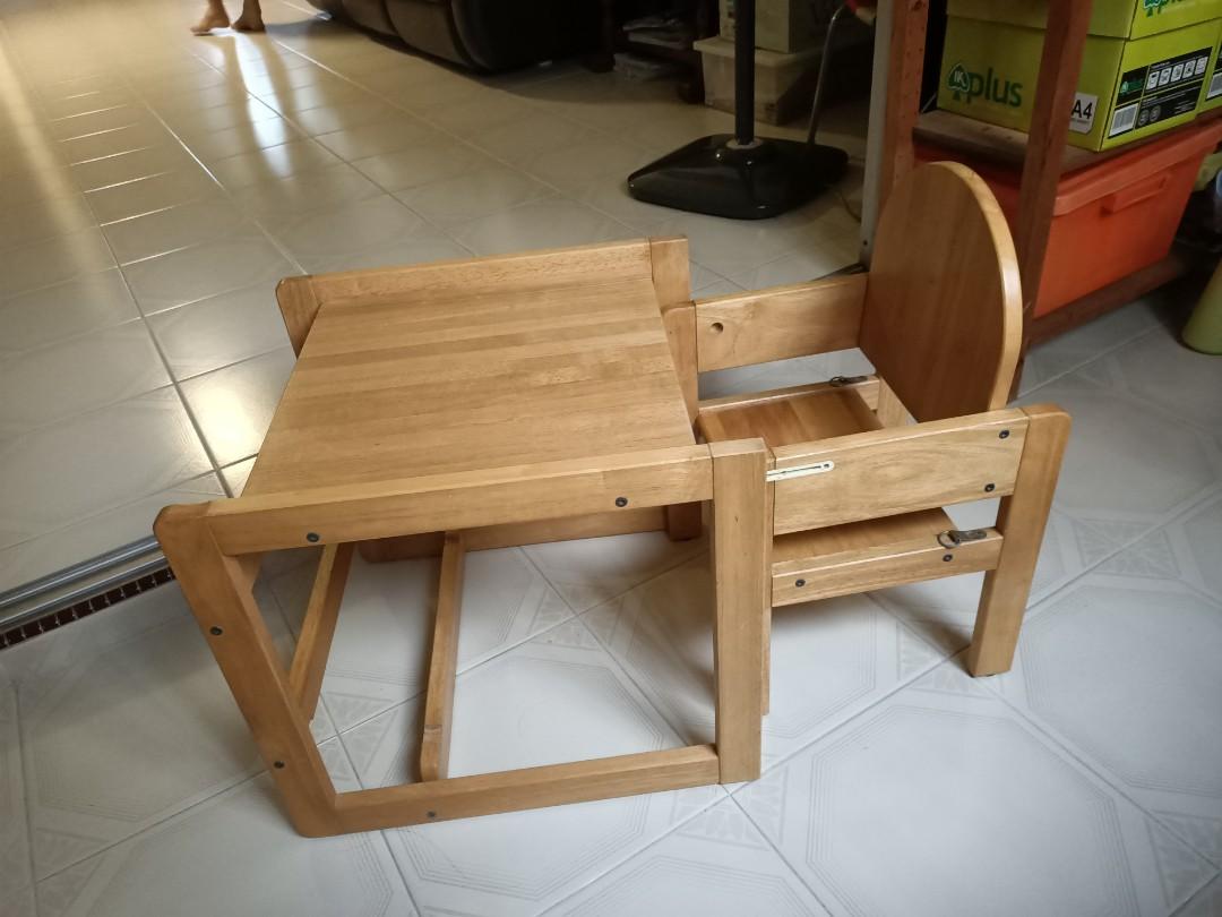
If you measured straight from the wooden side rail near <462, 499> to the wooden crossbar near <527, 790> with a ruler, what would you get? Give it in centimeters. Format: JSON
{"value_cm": 35}
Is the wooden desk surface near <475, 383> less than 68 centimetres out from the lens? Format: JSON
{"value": false}
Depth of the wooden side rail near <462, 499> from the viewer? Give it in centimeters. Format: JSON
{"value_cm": 101}
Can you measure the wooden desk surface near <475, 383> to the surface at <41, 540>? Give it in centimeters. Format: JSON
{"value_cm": 77}
